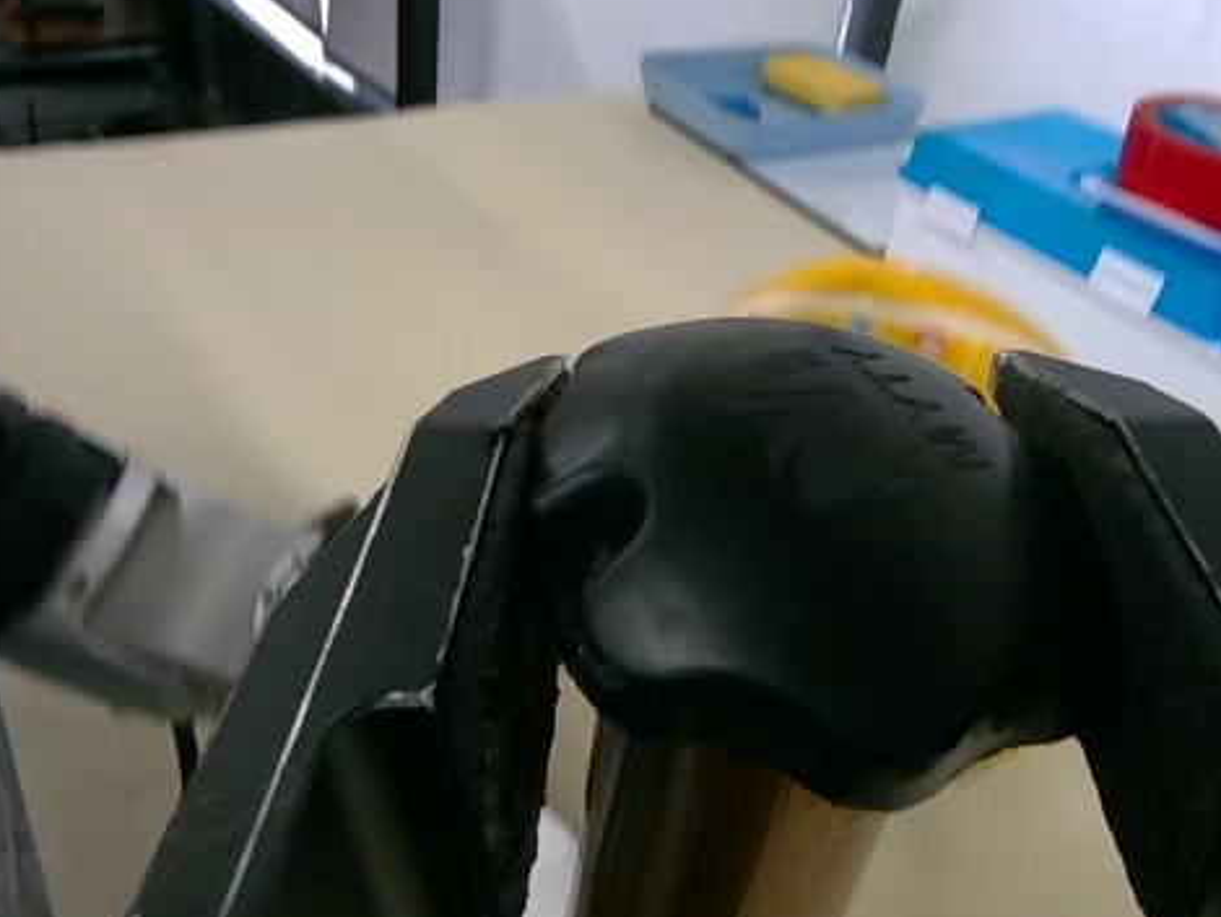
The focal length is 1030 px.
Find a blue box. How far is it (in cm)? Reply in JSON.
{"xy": [713, 92], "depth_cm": 86.2}
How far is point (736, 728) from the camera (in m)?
0.064
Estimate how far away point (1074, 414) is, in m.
0.078
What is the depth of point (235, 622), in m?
0.274
